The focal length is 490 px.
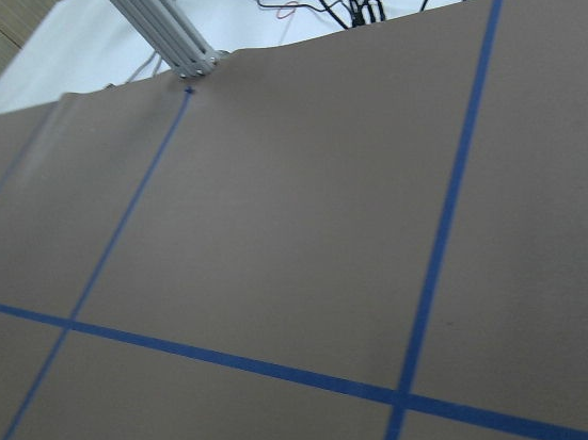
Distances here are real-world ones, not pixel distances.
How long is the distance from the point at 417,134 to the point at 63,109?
0.787 metres

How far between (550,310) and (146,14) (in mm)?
579

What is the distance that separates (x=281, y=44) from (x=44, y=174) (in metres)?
0.478

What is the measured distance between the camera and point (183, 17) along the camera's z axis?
2.149 feet

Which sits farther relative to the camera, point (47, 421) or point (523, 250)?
point (47, 421)

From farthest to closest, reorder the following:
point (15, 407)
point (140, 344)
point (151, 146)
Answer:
point (151, 146) > point (15, 407) > point (140, 344)

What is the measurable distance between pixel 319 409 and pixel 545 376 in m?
0.164

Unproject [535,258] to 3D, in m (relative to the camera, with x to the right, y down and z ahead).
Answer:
(0.169, 0.027, 0.343)

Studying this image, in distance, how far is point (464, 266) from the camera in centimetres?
37.0

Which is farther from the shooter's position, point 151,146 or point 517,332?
point 151,146

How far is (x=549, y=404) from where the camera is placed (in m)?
0.294

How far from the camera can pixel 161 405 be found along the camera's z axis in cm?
47.4

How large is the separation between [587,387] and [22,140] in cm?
97.4

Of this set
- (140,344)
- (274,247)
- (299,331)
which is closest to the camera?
(299,331)

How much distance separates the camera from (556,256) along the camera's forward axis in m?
0.336

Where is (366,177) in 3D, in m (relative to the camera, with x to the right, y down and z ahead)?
(0.070, -0.041, 0.476)

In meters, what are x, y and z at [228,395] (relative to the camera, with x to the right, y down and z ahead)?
(-0.058, 0.156, 0.434)

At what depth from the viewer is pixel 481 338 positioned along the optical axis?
0.336m

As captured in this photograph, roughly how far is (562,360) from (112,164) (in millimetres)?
672

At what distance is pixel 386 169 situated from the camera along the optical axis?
466mm

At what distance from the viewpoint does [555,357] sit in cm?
30.5

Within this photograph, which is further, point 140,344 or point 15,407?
point 15,407

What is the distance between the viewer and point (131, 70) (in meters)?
0.942
